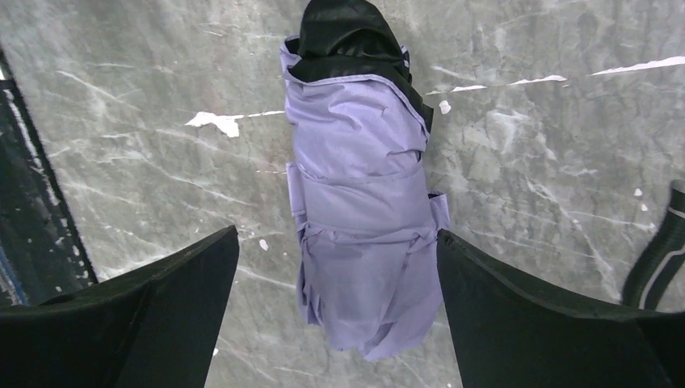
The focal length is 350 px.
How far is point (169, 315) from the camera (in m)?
0.094
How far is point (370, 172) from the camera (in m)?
0.152
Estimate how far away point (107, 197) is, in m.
0.235
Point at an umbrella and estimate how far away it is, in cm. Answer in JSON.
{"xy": [369, 214], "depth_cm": 15.6}
